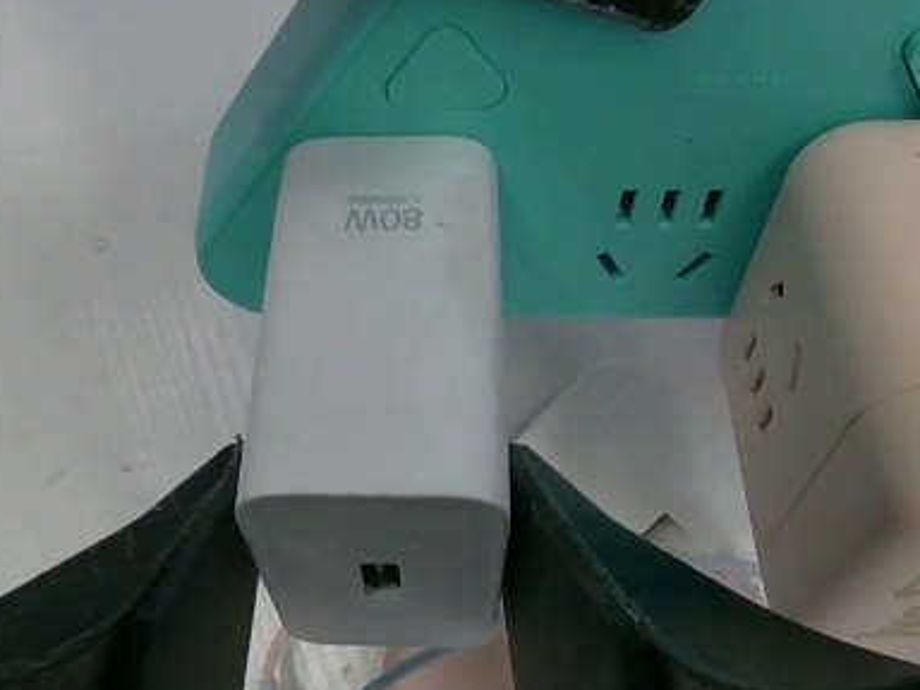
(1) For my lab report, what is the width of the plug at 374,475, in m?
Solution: 0.030 m
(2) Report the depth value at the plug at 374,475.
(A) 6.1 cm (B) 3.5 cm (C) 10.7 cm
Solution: (C)
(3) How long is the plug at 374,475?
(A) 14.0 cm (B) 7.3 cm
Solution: (B)
